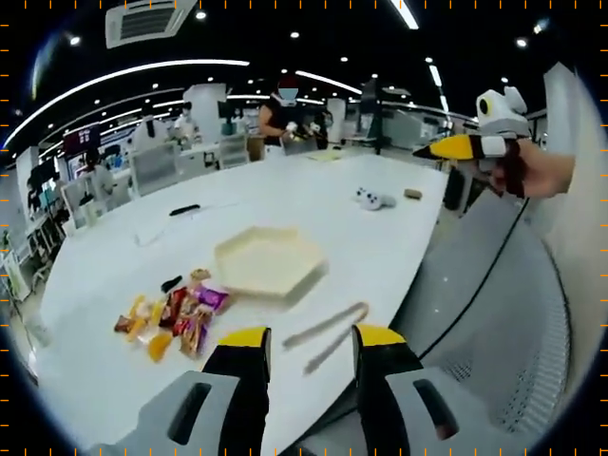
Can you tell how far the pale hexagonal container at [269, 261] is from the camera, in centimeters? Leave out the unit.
38.9
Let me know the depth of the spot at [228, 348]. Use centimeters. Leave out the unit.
7.8
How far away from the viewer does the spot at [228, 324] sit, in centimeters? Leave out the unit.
26.5
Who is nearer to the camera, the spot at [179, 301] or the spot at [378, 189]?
spot at [179, 301]
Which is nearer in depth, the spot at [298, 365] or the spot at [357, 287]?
spot at [298, 365]
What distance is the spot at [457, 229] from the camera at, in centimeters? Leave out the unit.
33.1
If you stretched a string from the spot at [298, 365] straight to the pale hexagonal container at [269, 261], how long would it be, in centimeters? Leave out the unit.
21.5
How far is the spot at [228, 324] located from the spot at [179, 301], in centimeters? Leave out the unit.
10.3
